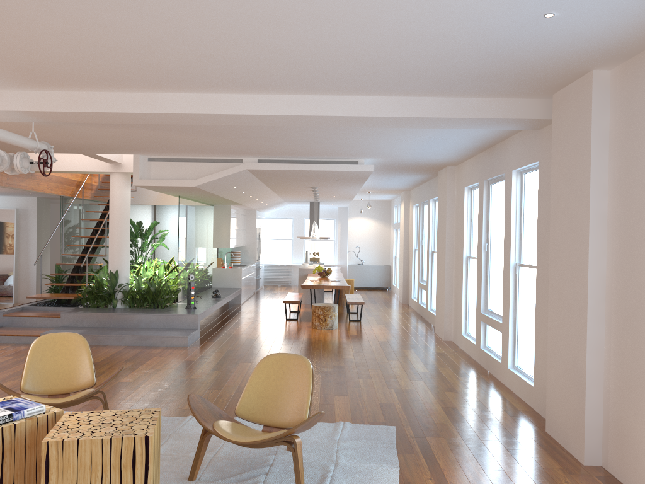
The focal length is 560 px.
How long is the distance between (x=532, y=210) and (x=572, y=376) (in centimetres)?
205

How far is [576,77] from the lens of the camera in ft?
13.5

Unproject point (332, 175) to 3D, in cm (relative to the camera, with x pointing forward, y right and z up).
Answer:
(856, 15, 102)

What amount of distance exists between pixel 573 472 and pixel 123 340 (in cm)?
608

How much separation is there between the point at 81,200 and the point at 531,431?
9.86 m

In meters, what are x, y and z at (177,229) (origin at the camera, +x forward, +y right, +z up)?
(13.46, -3.50, 0.30)

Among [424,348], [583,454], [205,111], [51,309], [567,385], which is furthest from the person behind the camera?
[51,309]

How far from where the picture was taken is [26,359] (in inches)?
177

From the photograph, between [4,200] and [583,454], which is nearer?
[583,454]

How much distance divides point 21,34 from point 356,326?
7.51 metres

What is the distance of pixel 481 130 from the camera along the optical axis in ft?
18.7

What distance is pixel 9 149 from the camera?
766 centimetres

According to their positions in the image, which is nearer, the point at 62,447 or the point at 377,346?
the point at 62,447

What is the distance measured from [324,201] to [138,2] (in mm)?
12382

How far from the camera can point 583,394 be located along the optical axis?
3.99 meters

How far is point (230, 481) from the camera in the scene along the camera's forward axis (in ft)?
11.8

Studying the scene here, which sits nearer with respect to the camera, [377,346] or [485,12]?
[485,12]

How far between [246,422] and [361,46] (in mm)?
3127

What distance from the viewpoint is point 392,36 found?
132 inches

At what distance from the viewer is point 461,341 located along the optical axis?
809 cm

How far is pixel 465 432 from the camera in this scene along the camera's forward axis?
461 cm

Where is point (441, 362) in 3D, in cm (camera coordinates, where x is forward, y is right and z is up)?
(719, 154, -155)

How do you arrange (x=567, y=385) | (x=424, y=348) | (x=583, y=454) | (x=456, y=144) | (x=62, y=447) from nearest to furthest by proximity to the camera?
(x=62, y=447) → (x=583, y=454) → (x=567, y=385) → (x=456, y=144) → (x=424, y=348)
